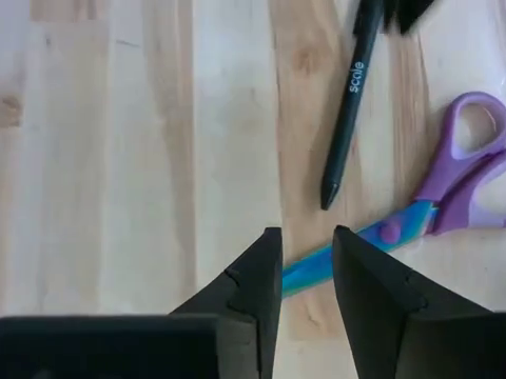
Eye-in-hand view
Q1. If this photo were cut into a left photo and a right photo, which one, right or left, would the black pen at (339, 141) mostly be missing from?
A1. left

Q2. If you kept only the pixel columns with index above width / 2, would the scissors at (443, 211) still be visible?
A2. yes

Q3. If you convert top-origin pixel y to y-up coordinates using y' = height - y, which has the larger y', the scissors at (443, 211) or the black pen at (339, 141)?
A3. the black pen

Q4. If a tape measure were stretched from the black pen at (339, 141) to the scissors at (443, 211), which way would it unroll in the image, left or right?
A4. right

